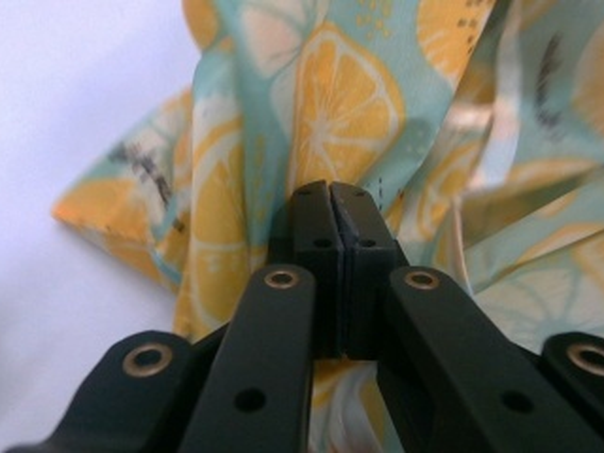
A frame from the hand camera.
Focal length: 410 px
The estimated depth of the surface at 48,242 from the camera is 12.0 cm.
In this image, the depth of the surface at 33,361 is roughly 10.7 cm.
From the camera's viewpoint, the farther of the surface at 272,380 and the surface at 268,270 is the surface at 268,270.
